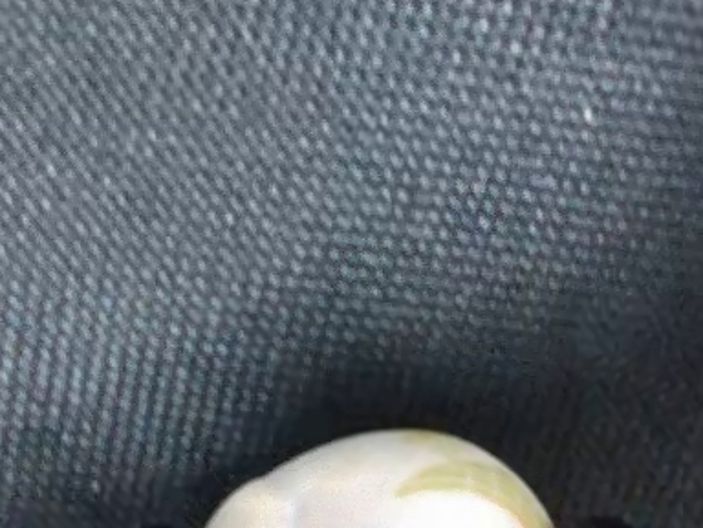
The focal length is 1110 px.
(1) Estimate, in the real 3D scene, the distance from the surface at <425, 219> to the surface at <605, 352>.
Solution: 2.6cm
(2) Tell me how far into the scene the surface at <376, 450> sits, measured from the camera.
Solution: 11.3cm
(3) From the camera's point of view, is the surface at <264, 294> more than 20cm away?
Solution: No
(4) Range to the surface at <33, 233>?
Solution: 12.0cm
